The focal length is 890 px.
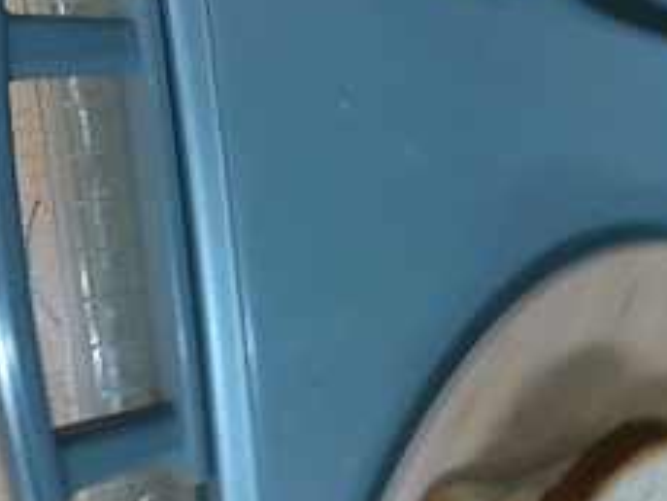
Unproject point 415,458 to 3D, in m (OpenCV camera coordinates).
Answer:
(0.022, 0.055, 0.236)

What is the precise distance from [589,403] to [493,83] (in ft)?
0.301

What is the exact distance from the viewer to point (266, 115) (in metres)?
0.230

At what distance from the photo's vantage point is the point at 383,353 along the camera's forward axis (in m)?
0.246

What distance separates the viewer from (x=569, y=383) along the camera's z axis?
0.245 m

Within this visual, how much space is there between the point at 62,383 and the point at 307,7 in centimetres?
30.1

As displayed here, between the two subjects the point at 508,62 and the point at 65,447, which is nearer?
the point at 65,447

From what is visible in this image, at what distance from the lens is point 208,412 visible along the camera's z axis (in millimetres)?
239

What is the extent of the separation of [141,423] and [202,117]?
0.082 m

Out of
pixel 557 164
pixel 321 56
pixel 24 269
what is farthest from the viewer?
pixel 557 164

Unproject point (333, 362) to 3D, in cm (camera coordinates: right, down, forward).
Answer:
(0.0, 3.1, 24.2)

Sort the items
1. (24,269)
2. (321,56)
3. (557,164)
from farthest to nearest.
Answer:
(557,164) > (321,56) > (24,269)

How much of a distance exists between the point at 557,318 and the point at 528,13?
8.4 centimetres

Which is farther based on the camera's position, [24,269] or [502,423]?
[502,423]

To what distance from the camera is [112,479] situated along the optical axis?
0.229 meters

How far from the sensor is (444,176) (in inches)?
9.69

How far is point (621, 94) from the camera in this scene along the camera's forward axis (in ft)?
0.854

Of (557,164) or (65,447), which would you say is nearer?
(65,447)

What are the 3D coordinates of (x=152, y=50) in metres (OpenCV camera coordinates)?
(-0.045, -0.050, 0.223)

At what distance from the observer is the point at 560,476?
227mm

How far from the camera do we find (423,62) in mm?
241

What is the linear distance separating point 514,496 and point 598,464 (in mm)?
26

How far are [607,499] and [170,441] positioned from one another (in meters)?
0.111
